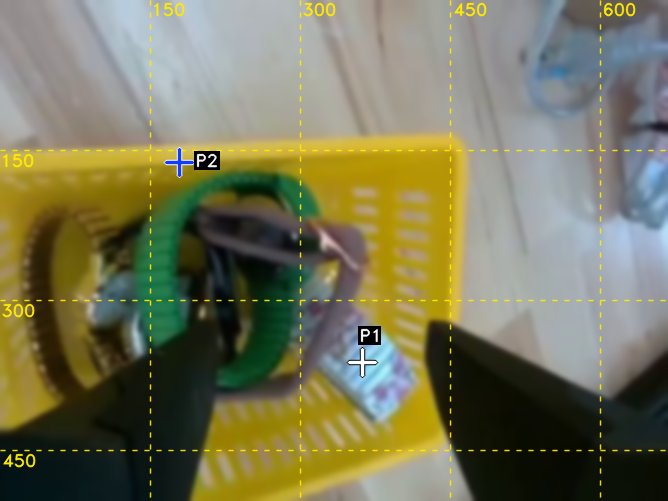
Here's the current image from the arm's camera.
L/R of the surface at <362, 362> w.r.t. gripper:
right
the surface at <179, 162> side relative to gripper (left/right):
left
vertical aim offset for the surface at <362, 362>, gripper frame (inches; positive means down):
+1.3
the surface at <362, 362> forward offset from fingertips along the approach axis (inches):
1.6
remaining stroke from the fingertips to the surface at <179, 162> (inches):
0.9
